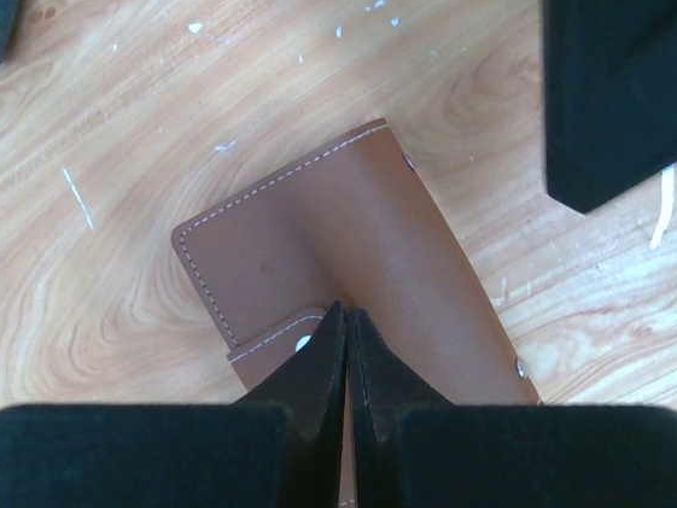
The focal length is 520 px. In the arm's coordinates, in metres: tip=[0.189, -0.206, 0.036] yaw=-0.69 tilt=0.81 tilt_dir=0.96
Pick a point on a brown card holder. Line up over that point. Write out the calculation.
Brown card holder: at (331, 233)
Going straight down, the gripper lands at: (358, 303)
Gap right in the picture ~ -0.006 m
Gap up in the picture ~ 0.025 m
Picture right, in the arm's axes = (cos(yaw), sin(yaw)) = (cos(-0.69), sin(-0.69)) = (0.771, -0.637)
Picture up, in the arm's axes = (-sin(yaw), cos(yaw)) = (0.637, 0.771)
Move = gap right * picture right + gap up * picture up = -0.006 * (0.771, -0.637) + 0.025 * (0.637, 0.771) = (0.011, 0.023) m
Goal = tip + move = (0.189, -0.206) + (0.011, 0.023) = (0.200, -0.183) m
Distance to move = sqrt(0.011**2 + 0.023**2) = 0.025 m
Lined up before moving (within 0.02 m)? 0.025 >= 0.02, so no
